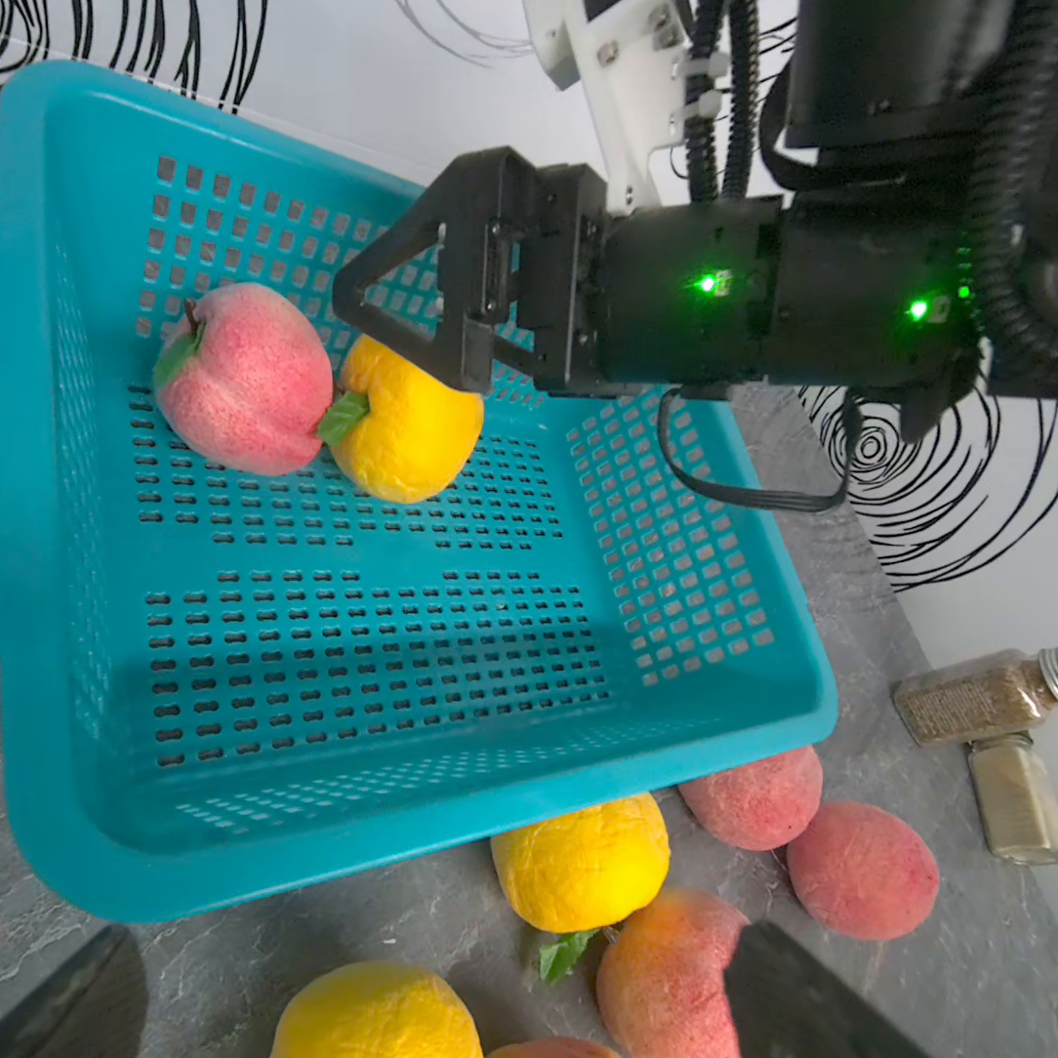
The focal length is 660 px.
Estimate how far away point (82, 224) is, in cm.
25.2
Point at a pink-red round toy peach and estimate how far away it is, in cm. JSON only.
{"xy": [665, 961], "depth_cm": 28.3}
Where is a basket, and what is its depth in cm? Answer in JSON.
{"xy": [313, 681], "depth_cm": 29.8}
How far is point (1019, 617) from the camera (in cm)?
62.1
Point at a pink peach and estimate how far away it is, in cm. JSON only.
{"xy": [755, 803], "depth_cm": 35.1}
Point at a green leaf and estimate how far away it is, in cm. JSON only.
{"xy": [345, 413], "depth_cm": 30.0}
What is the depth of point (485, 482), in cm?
40.3
